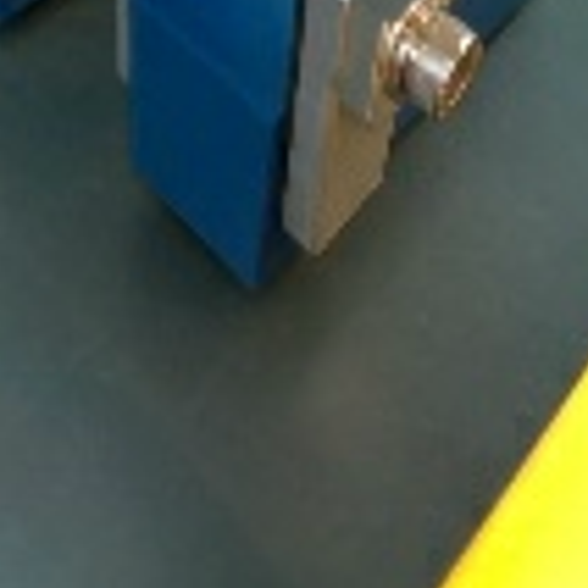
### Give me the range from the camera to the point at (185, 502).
about 13.5 centimeters

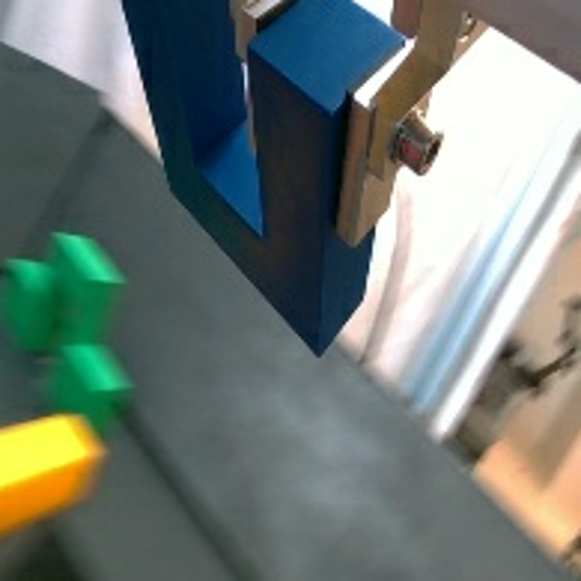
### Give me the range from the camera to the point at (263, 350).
about 50.8 centimeters

